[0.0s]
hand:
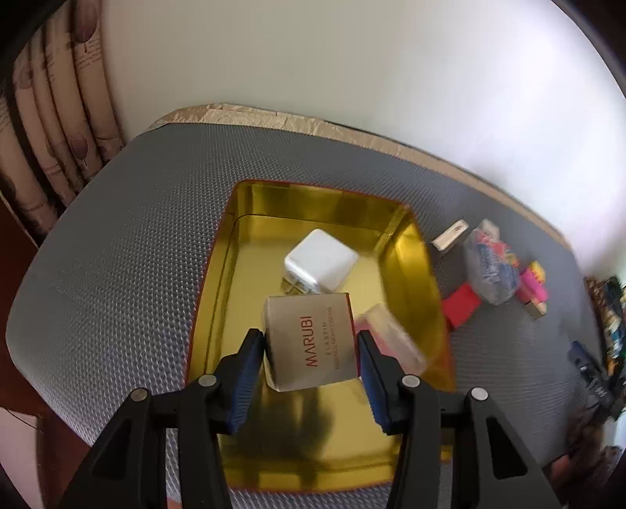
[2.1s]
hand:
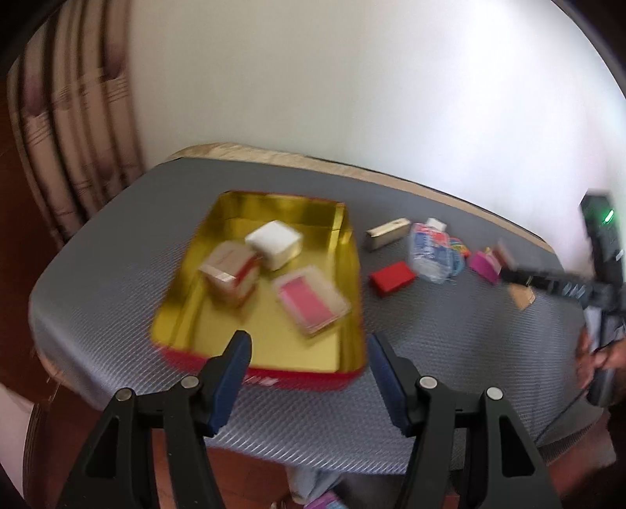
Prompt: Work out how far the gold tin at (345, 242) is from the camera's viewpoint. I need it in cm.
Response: 29.6

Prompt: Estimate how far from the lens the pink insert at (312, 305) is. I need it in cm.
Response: 23.1

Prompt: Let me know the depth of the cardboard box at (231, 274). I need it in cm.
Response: 21.3

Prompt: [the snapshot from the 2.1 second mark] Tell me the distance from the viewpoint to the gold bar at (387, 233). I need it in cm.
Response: 32.4

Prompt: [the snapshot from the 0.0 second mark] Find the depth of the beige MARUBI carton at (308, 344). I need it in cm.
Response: 11.0

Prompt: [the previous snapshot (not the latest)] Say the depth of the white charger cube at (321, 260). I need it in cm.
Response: 19.2

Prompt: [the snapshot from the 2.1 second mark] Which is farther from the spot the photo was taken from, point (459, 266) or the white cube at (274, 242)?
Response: point (459, 266)

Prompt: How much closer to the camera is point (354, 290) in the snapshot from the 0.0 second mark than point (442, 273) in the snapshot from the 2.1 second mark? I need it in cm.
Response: 7.7

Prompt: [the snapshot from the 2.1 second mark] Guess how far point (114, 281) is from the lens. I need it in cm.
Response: 24.0

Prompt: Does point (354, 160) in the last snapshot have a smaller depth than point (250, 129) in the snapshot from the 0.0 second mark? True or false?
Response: false

